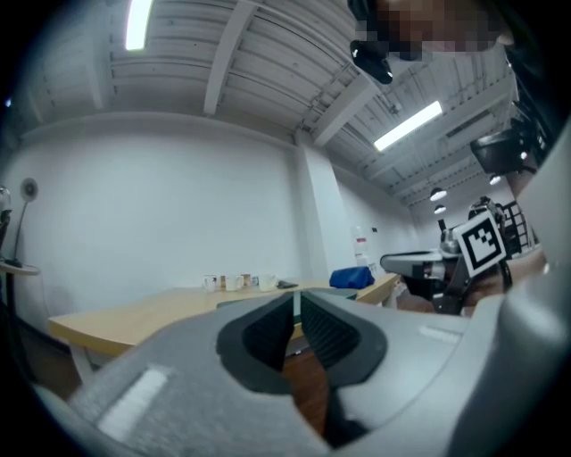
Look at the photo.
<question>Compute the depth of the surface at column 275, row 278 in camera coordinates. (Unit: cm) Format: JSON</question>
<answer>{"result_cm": 61.5}</answer>
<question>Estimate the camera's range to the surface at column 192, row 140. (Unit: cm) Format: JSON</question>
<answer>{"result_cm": 115.3}</answer>
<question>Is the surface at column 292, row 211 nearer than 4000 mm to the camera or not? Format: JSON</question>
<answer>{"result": true}</answer>
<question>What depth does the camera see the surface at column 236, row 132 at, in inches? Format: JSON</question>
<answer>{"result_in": 59.3}</answer>
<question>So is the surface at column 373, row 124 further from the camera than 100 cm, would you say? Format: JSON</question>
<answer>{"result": true}</answer>
